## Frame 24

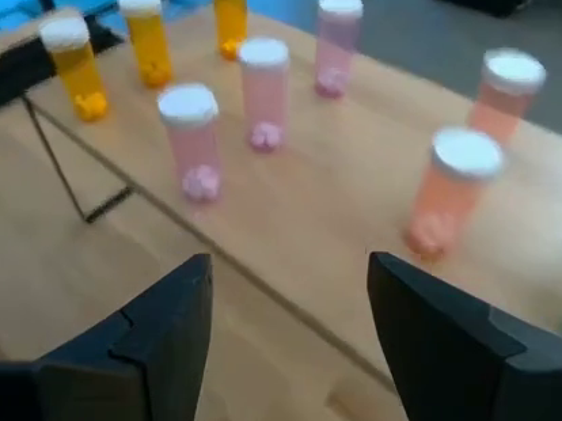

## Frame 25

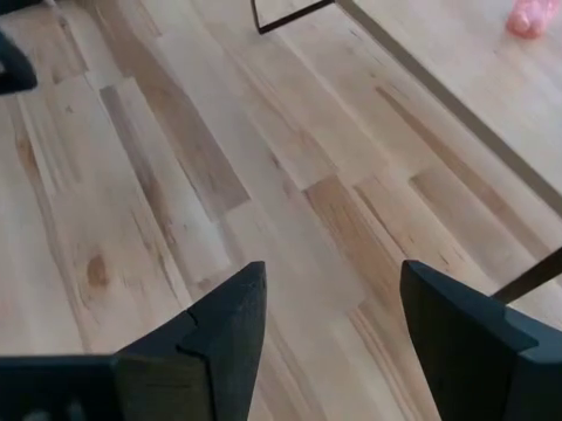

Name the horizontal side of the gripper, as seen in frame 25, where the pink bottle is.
right

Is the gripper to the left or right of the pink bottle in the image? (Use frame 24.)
right

